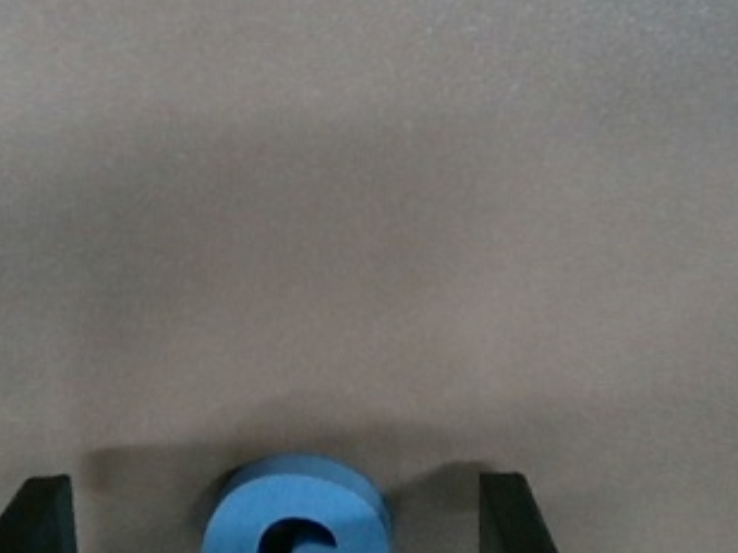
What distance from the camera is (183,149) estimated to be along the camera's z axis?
151 millimetres

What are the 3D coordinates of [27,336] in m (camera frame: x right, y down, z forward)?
(-0.058, 0.010, 0.158)

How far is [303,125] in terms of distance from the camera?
150 mm

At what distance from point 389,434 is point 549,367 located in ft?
0.10

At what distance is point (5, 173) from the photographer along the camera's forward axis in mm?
152

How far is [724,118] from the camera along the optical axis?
0.491 feet

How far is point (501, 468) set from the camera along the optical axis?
6.44 inches

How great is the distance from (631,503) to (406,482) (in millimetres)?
39

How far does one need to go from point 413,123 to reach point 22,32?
6.6cm

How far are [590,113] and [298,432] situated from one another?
0.238 feet

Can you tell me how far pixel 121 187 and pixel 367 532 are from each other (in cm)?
7.0

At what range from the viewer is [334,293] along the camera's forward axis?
0.16 m

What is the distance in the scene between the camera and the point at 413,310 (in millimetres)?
157

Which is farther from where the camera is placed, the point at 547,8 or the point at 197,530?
the point at 197,530

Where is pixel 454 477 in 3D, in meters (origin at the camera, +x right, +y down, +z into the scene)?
(0.014, 0.034, 0.164)

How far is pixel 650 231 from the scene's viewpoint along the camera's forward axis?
15.4cm

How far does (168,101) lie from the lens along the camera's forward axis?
5.86 inches

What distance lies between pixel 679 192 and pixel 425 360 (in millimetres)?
50

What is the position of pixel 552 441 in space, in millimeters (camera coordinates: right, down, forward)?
(31, 28, 162)
